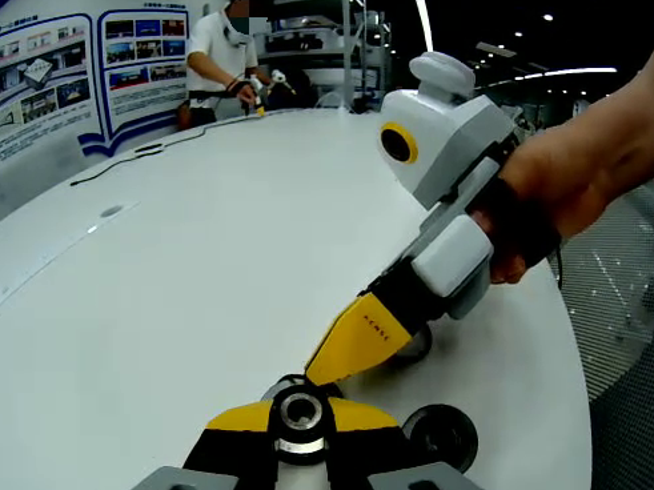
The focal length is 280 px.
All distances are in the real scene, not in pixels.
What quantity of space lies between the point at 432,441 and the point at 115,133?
2485 millimetres

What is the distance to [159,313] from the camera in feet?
0.591

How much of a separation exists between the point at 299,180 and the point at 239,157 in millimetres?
210

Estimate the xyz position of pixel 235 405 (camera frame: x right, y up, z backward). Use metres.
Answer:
(-0.048, -0.086, -0.127)

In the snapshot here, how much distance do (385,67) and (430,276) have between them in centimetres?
402.9

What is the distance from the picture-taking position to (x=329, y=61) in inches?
91.08

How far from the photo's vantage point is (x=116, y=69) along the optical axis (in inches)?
55.11

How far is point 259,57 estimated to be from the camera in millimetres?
2142

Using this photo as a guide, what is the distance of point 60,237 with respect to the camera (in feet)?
0.921

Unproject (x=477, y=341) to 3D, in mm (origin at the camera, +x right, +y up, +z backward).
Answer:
(109, -65, -171)

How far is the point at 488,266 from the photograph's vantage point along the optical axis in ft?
0.378

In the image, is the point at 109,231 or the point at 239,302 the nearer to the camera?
the point at 239,302

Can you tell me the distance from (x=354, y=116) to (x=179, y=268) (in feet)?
4.195

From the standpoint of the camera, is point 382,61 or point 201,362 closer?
point 201,362

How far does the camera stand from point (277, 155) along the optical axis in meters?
0.569

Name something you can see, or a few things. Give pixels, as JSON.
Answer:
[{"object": "black rubber ring", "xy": [279, 412]}]

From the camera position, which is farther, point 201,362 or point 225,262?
point 225,262

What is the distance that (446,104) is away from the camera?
0.441 ft
